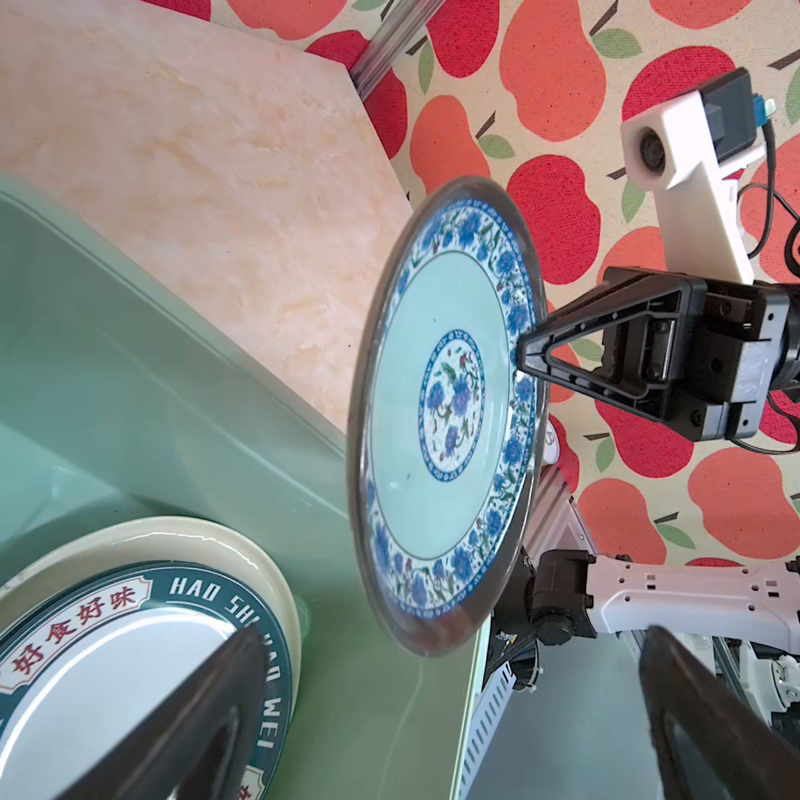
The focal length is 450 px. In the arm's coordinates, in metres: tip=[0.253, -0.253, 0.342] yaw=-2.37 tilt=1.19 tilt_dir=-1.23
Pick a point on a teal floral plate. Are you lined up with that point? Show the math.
Teal floral plate: pixel (445, 407)
Where the gripper would land, going straight down: (102, 664)
Error right in the picture: about 0.023 m
Error up in the picture: about 0.074 m
Picture right, in the arm's axes = (cos(yaw), sin(yaw)) = (cos(-2.37), sin(-2.37)) = (-0.717, -0.697)
Picture up, in the arm's axes = (-sin(yaw), cos(yaw)) = (0.697, -0.717)
Move = error right * picture right + error up * picture up = 0.023 * (-0.717, -0.697) + 0.074 * (0.697, -0.717) = (0.035, -0.069) m
Target = tip + move = (0.253, -0.253) + (0.035, -0.069) = (0.288, -0.322) m
Distance to move = sqrt(0.035^2 + (-0.069)^2) = 0.077 m
Lined up (within 0.02 m)? 0.077 >= 0.02, so no
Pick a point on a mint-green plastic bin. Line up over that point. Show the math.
Mint-green plastic bin: pixel (37, 404)
Where the gripper would land, going straight down: (102, 664)
Error right in the picture: about -0.079 m
Error up in the picture: about 0.128 m
Picture right, in the arm's axes = (cos(yaw), sin(yaw)) = (cos(-2.37), sin(-2.37)) = (-0.717, -0.697)
Picture up, in the arm's axes = (-sin(yaw), cos(yaw)) = (0.697, -0.717)
Move = error right * picture right + error up * picture up = -0.079 * (-0.717, -0.697) + 0.128 * (0.697, -0.717) = (0.146, -0.037) m
Target = tip + move = (0.253, -0.253) + (0.146, -0.037) = (0.399, -0.290) m
Distance to move = sqrt(0.146^2 + (-0.037)^2) = 0.151 m
Lined up before moving (within 0.02 m)? 0.151 >= 0.02, so no
